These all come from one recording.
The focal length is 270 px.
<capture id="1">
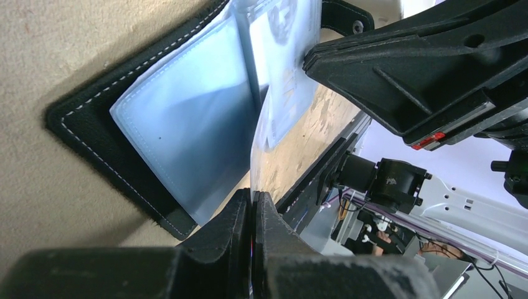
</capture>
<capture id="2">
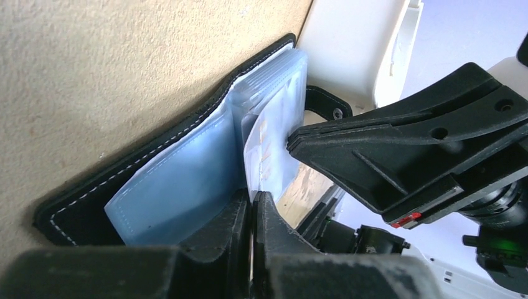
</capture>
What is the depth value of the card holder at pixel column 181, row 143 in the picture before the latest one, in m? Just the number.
0.11
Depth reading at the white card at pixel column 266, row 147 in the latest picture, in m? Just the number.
0.15
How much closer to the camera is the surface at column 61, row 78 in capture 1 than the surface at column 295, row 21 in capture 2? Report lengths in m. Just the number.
0.10
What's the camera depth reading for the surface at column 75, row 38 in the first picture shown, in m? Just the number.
0.07
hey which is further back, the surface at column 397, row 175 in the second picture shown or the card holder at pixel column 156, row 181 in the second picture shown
surface at column 397, row 175 in the second picture shown
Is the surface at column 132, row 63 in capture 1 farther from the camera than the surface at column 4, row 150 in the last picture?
Yes
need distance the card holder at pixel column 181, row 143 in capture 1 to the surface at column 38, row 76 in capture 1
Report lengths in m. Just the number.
0.05
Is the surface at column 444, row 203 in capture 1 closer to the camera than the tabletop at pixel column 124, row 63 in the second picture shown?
No
